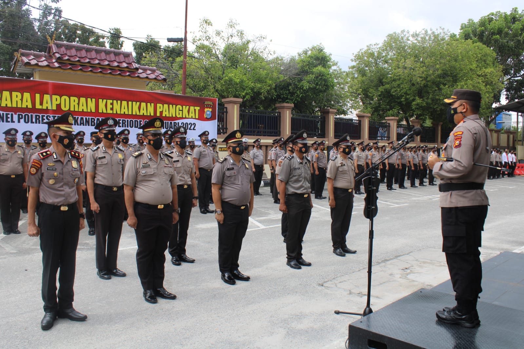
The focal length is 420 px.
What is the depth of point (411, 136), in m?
3.93
